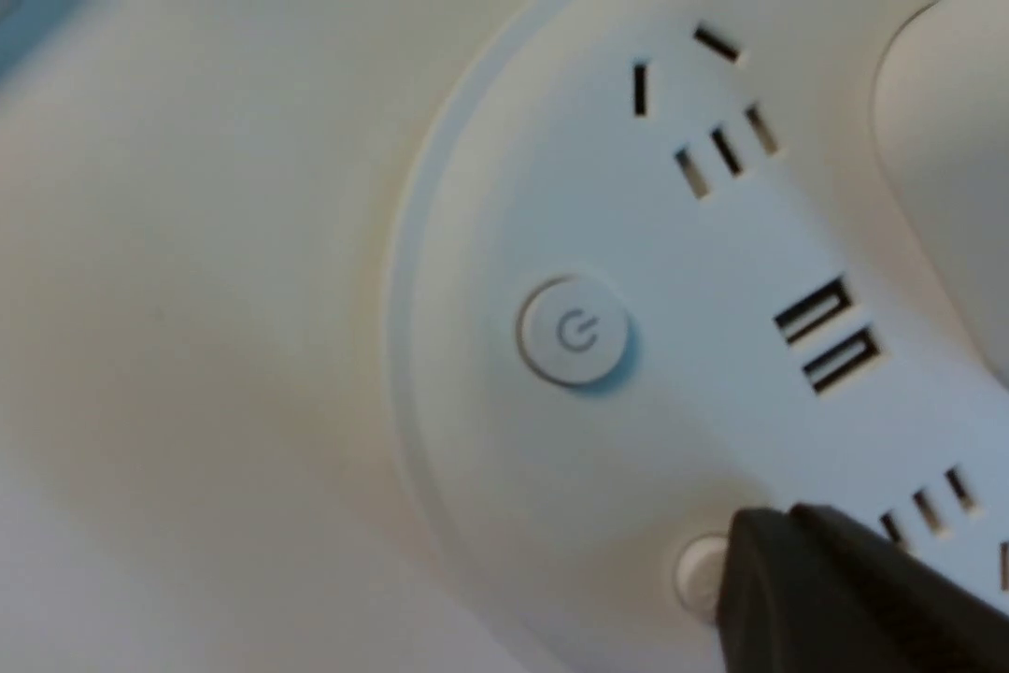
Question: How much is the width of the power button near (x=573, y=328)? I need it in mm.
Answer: 15 mm.

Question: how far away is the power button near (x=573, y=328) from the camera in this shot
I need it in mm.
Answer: 115 mm.

